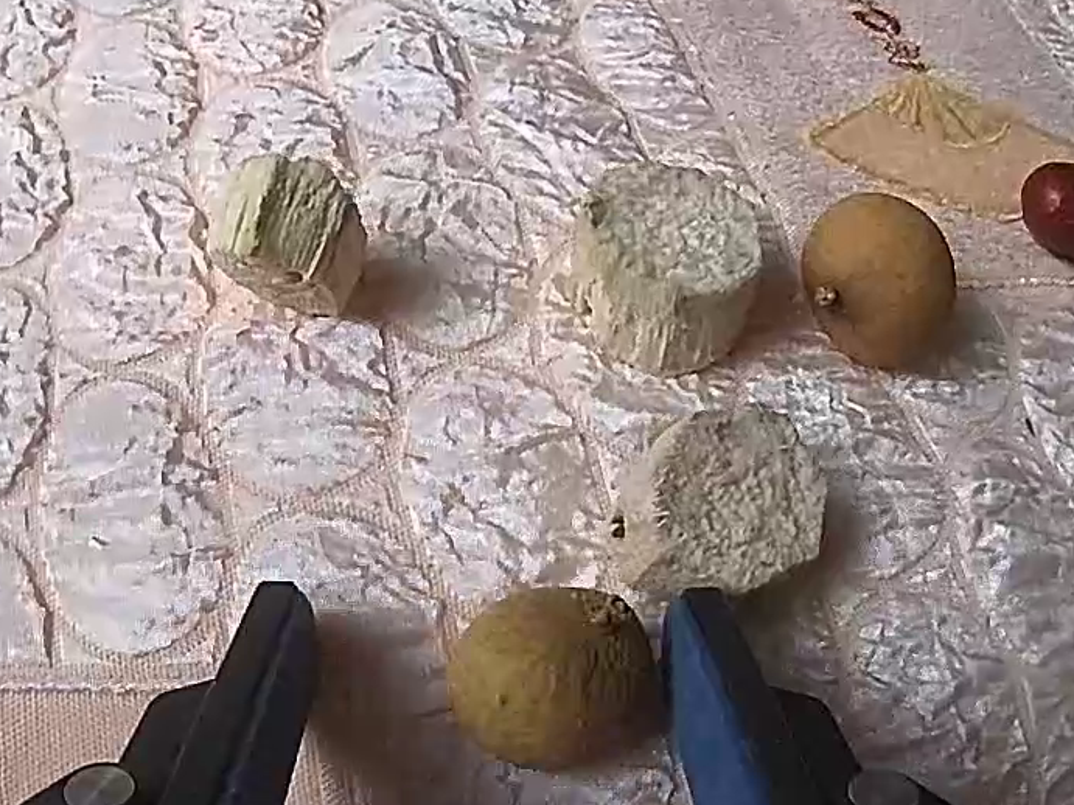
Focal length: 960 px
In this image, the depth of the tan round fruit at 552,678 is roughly 11.2 cm.
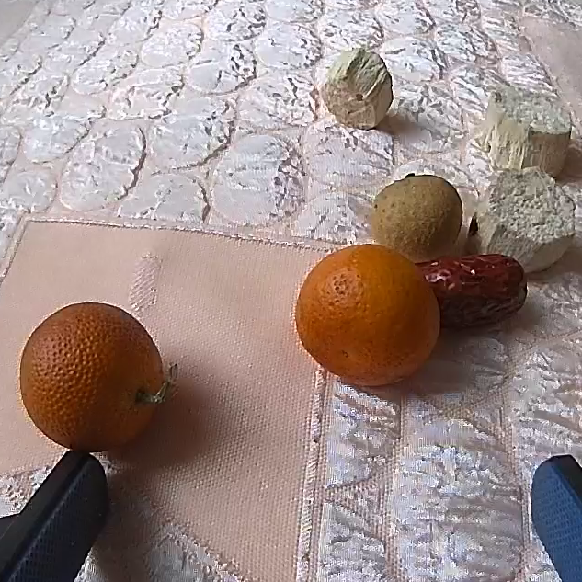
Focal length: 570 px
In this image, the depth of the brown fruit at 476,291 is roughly 12.9 cm.
